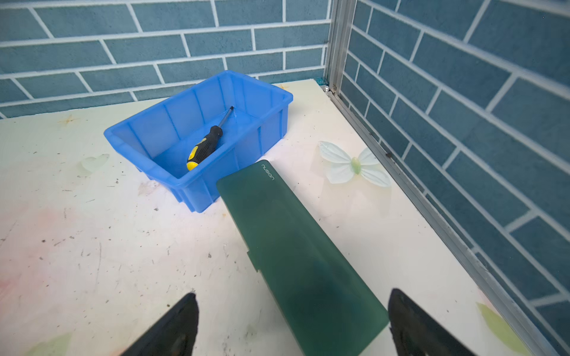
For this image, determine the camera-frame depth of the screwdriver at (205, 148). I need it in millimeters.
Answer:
272
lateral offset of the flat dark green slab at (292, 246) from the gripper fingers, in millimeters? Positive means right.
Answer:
6
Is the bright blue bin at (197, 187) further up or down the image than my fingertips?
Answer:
up
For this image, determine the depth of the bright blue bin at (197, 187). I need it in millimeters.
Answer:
217
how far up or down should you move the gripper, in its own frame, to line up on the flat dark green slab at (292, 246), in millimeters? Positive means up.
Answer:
-53
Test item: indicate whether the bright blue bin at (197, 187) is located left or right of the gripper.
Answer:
left
